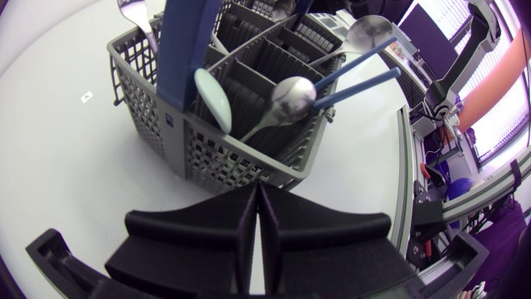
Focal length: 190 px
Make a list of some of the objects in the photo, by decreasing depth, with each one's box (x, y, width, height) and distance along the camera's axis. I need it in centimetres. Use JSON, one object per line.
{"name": "metal spoon", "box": [270, 0, 25, 22], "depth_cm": 21.0}
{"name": "metal spoon", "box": [309, 15, 84, 52], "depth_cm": 15.0}
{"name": "metal spoon", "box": [241, 76, 75, 66], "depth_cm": 11.6}

